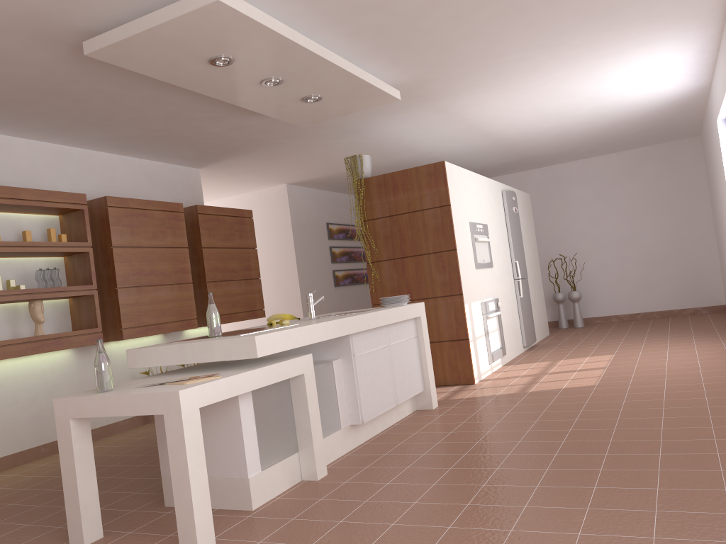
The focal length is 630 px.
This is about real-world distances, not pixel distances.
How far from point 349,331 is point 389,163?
4583mm

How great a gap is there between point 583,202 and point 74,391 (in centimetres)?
750

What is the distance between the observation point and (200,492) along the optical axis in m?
2.48

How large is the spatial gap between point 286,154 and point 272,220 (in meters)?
1.89

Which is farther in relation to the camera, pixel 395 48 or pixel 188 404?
pixel 395 48

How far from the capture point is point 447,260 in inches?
221

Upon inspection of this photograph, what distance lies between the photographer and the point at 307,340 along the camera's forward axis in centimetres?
325

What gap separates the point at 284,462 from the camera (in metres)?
3.16

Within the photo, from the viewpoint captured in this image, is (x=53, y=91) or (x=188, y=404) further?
(x=53, y=91)

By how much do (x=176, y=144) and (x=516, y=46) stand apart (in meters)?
3.13

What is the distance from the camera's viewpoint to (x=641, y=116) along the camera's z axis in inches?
281

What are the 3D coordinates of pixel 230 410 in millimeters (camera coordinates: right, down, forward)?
(-621, 648, 2938)

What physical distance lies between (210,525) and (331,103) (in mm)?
3163

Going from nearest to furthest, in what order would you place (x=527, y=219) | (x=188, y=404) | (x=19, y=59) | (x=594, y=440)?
(x=188, y=404), (x=594, y=440), (x=19, y=59), (x=527, y=219)

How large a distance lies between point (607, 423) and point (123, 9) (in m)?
3.44

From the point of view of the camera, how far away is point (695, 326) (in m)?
7.60

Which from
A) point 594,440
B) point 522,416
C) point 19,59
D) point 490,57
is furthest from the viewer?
point 490,57

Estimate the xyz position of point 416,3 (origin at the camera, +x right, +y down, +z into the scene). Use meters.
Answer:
(0.30, -1.51, 3.53)

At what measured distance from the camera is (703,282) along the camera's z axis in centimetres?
887

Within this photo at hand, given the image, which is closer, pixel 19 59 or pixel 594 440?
pixel 594 440

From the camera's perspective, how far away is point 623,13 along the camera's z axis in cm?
407

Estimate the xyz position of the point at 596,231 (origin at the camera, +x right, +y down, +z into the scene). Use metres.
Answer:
(3.52, -0.60, 9.48)

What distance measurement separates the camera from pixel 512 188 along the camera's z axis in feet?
26.0
